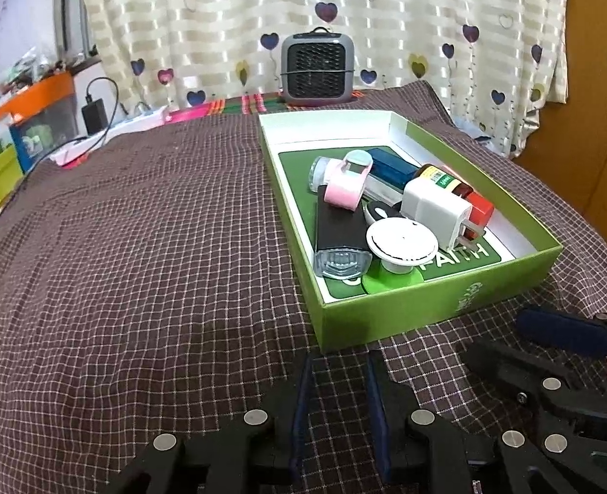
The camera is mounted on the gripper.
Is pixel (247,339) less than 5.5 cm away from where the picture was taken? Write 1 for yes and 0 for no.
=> 0
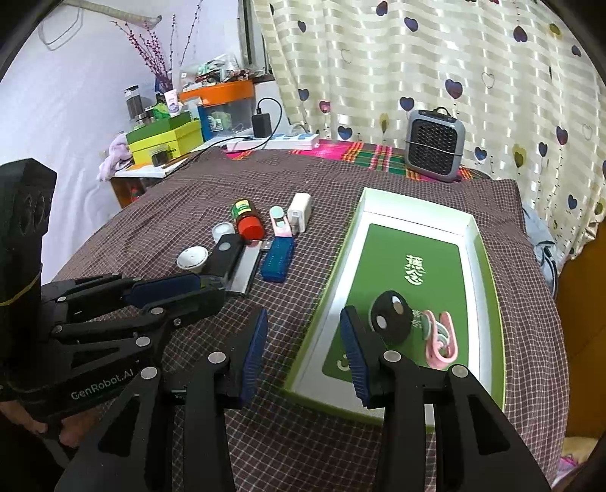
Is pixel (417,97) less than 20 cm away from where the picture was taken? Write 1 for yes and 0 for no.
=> 0
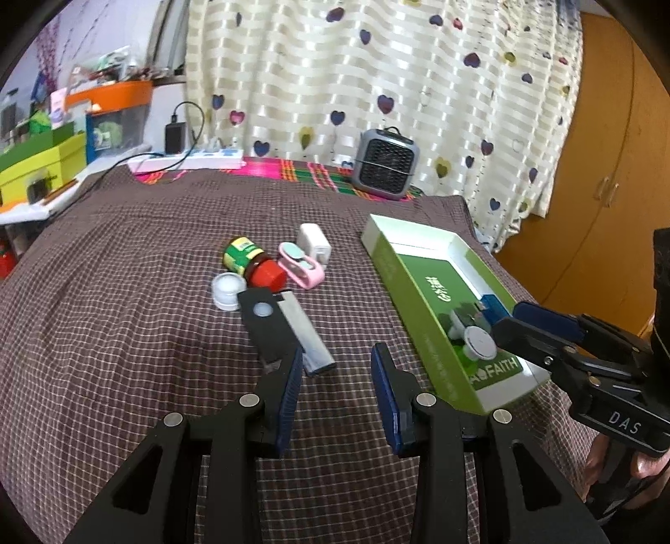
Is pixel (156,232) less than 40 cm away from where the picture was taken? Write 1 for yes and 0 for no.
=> 1
